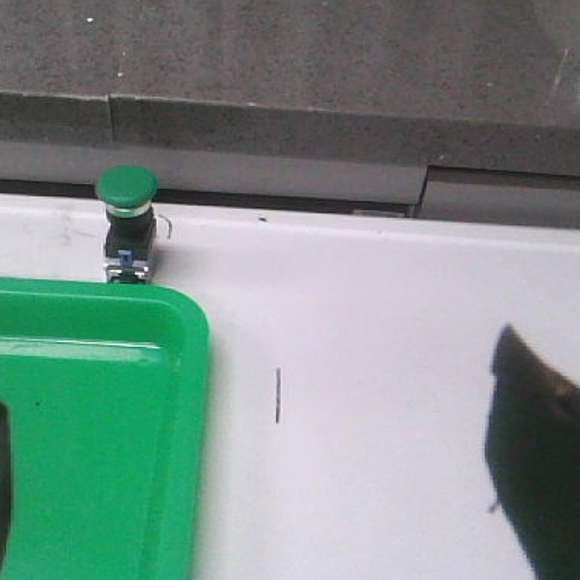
Looking at the picture, what's the actual width of the green cap? (in centimeters)
3.8

So how far away from us is the green cap in this picture? (in centimeters)
46.8

